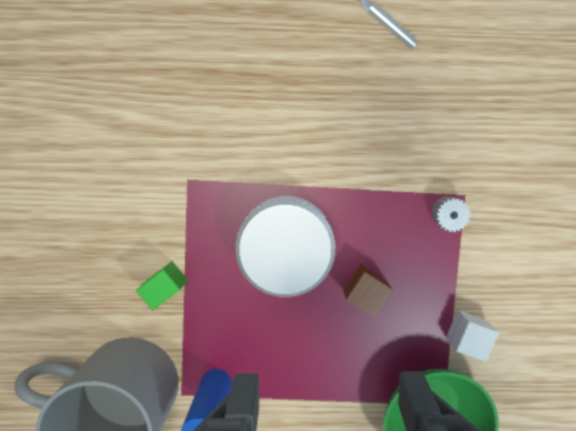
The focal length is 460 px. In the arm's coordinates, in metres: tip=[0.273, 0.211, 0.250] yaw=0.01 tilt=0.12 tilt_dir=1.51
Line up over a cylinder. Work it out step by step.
Cylinder: pixel (207, 397)
Going straight down, the gripper lands at: (310, 246)
Offset right in the picture ≈ -0.088 m
Offset up in the picture ≈ -0.126 m
Picture right, in the arm's axes = (cos(yaw), sin(yaw)) = (cos(0.01), sin(0.01)) = (1.000, 0.010)
Picture up, in the arm's axes = (-sin(yaw), cos(yaw)) = (-0.010, 1.000)
Move = offset right * picture right + offset up * picture up = -0.088 * (1.000, 0.010) + (-0.126) * (-0.010, 1.000) = (-0.087, -0.127) m
New position = tip + move = (0.273, 0.211) + (-0.087, -0.127) = (0.186, 0.084) m
Length of the move = sqrt((-0.087)^2 + (-0.127)^2) = 0.154 m
Lined up before the move (within 0.02 m)? 0.154 >= 0.02, so no
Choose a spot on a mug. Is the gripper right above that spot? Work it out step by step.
Mug: pixel (101, 404)
Going straight down, the gripper lands at: (310, 246)
Offset right in the picture ≈ -0.197 m
Offset up in the picture ≈ -0.158 m
Picture right, in the arm's axes = (cos(yaw), sin(yaw)) = (cos(0.01), sin(0.01)) = (1.000, 0.010)
Picture up, in the arm's axes = (-sin(yaw), cos(yaw)) = (-0.010, 1.000)
Move = offset right * picture right + offset up * picture up = -0.197 * (1.000, 0.010) + (-0.158) * (-0.010, 1.000) = (-0.195, -0.160) m
New position = tip + move = (0.273, 0.211) + (-0.195, -0.160) = (0.078, 0.051) m
Length of the move = sqrt((-0.195)^2 + (-0.160)^2) = 0.252 m
Lined up (within 0.02 m)? 0.252 >= 0.02, so no
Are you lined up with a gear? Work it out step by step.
Gear: pixel (455, 215)
Going straight down, the gripper lands at: (310, 246)
Offset right in the picture ≈ 0.130 m
Offset up in the picture ≈ 0.021 m
Picture right, in the arm's axes = (cos(yaw), sin(yaw)) = (cos(0.01), sin(0.01)) = (1.000, 0.010)
Picture up, in the arm's axes = (-sin(yaw), cos(yaw)) = (-0.010, 1.000)
Move = offset right * picture right + offset up * picture up = 0.130 * (1.000, 0.010) + 0.021 * (-0.010, 1.000) = (0.130, 0.022) m
New position = tip + move = (0.273, 0.211) + (0.130, 0.022) = (0.403, 0.233) m
Length of the move = sqrt(0.130^2 + 0.022^2) = 0.132 m
Lined up (within 0.02 m)? 0.132 >= 0.02, so no
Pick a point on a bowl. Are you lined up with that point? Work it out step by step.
Bowl: pixel (456, 395)
Going straight down, the gripper lands at: (310, 246)
Offset right in the picture ≈ 0.140 m
Offset up in the picture ≈ -0.155 m
Picture right, in the arm's axes = (cos(yaw), sin(yaw)) = (cos(0.01), sin(0.01)) = (1.000, 0.010)
Picture up, in the arm's axes = (-sin(yaw), cos(yaw)) = (-0.010, 1.000)
Move = offset right * picture right + offset up * picture up = 0.140 * (1.000, 0.010) + (-0.155) * (-0.010, 1.000) = (0.142, -0.154) m
New position = tip + move = (0.273, 0.211) + (0.142, -0.154) = (0.415, 0.057) m
Length of the move = sqrt(0.142^2 + (-0.154)^2) = 0.209 m
Lined up (within 0.02 m)? 0.209 >= 0.02, so no
